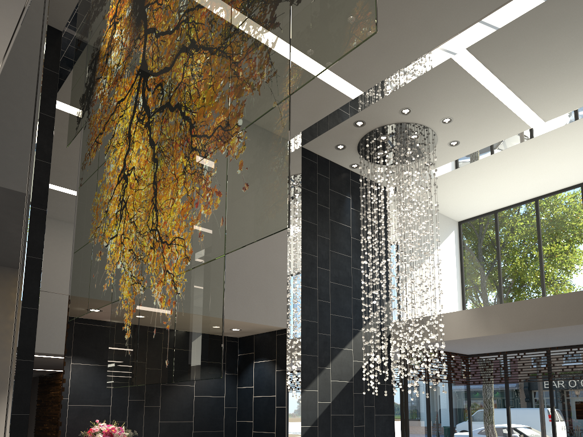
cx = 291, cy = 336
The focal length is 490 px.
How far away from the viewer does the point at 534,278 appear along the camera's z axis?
10.0 meters

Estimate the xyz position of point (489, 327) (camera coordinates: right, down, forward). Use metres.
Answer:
(3.30, -0.15, 8.18)

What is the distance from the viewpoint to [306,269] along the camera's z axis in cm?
800

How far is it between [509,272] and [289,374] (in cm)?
582

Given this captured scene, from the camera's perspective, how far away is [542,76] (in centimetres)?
651

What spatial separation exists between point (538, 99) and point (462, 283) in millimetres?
4760

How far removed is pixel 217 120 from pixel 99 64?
233cm

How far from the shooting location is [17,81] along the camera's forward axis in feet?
4.18

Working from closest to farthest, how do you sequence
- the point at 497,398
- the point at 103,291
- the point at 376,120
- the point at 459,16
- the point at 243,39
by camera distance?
the point at 243,39 → the point at 103,291 → the point at 459,16 → the point at 376,120 → the point at 497,398

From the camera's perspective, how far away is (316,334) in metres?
7.99

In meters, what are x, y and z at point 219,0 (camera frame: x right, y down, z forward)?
(-0.38, -1.75, 2.56)

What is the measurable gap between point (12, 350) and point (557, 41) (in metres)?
7.07

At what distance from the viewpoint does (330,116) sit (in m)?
7.43

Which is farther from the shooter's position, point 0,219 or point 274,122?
point 274,122

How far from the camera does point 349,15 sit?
1.78m

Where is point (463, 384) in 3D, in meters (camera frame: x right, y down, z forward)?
(3.77, 1.05, 10.77)

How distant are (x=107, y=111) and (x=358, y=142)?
5.25 m

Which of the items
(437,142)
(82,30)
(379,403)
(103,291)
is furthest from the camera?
(379,403)

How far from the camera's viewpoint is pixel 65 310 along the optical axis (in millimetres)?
5453

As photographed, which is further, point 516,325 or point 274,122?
point 516,325

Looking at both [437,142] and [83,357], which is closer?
[83,357]

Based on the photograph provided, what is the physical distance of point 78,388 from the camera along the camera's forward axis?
21.9 ft

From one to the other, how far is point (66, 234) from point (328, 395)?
4.51 meters
